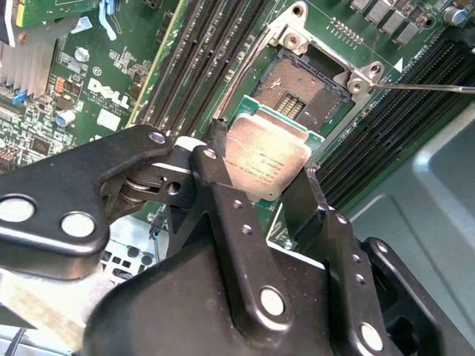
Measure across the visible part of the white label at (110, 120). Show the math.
True size ≈ 1.3 cm
Endpoints: (99, 115), (118, 124)
Size in the image = sqrt((118 - 99)^2 + (124 - 115)^2) = 21 px
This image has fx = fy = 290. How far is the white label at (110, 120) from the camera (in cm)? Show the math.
Distance = focal length * true size / size in the image = 290 * 1.3 / 21 = 18.0 cm
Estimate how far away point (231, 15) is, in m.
0.153
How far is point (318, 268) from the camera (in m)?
0.088
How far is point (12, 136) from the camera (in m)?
0.202
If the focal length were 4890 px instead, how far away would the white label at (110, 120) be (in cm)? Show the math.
Distance = focal length * true size / size in the image = 4890 * 1.3 / 21 = 302.7 cm
